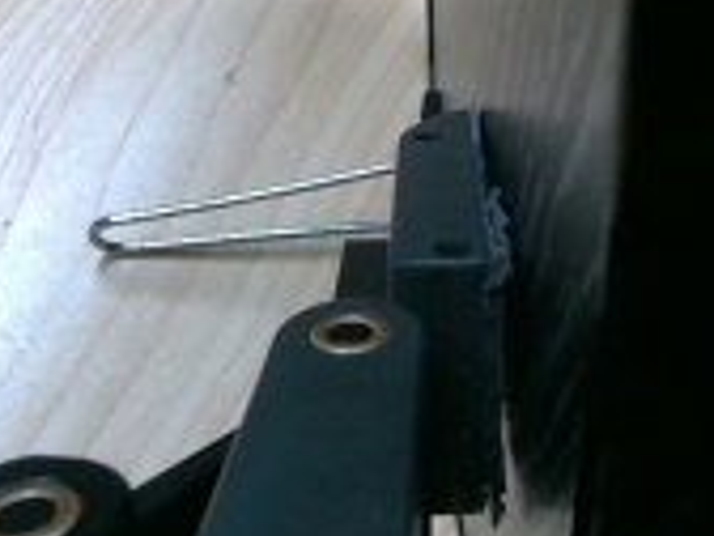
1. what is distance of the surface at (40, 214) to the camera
about 0.205 m
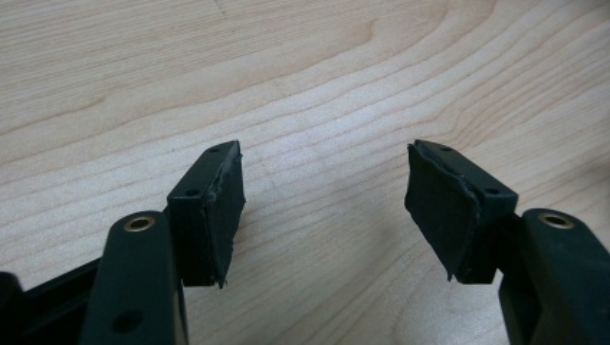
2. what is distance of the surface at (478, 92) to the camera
about 0.147 m
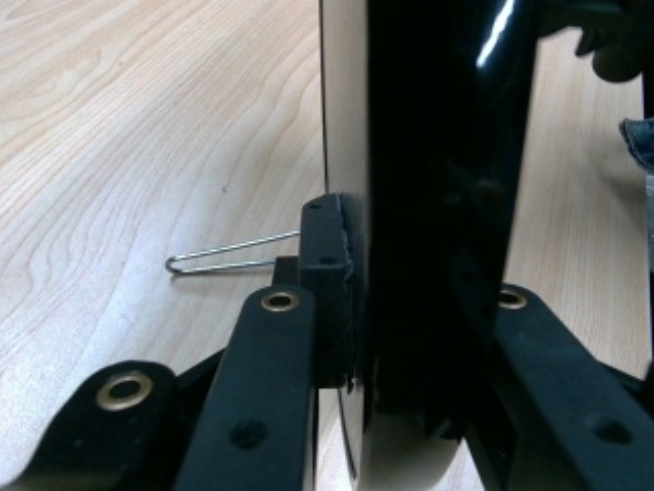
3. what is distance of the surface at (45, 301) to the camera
about 0.184 m
